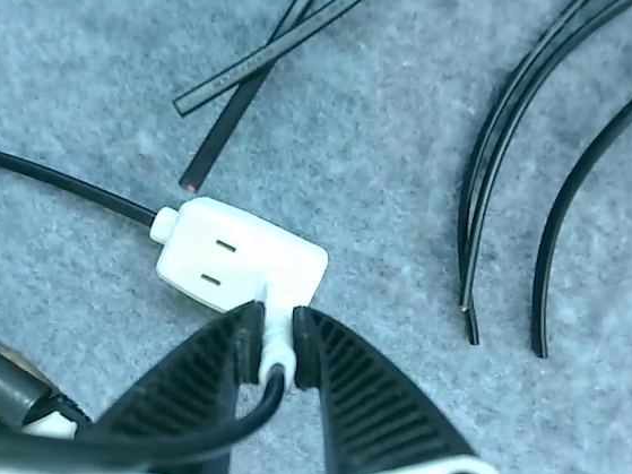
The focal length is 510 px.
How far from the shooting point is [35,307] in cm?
18.5

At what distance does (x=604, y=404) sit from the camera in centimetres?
17.6

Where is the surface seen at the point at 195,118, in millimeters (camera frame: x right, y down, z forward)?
(-39, -38, 165)

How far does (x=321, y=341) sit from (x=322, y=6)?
10.0cm

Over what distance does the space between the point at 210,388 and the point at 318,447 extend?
10.5cm

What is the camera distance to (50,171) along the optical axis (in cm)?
17.0

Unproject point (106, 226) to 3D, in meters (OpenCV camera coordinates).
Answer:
(-0.072, -0.004, 0.176)

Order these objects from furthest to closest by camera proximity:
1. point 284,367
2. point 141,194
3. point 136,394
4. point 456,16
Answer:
point 141,194 → point 456,16 → point 284,367 → point 136,394

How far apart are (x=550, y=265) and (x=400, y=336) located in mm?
53

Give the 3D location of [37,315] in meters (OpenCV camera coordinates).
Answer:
(-0.101, 0.028, 0.186)

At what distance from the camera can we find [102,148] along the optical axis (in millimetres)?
170

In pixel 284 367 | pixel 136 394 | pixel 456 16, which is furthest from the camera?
pixel 456 16

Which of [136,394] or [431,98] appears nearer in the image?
[136,394]

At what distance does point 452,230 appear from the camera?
6.55 inches

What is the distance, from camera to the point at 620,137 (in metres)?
0.156

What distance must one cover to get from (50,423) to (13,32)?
13.6 cm

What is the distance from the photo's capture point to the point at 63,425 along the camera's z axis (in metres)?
0.188

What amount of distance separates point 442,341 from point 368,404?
88 millimetres

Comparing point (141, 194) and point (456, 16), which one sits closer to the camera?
point (456, 16)

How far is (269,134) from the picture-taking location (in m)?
0.164

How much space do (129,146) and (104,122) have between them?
11 millimetres

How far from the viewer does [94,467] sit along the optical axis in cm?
7.4
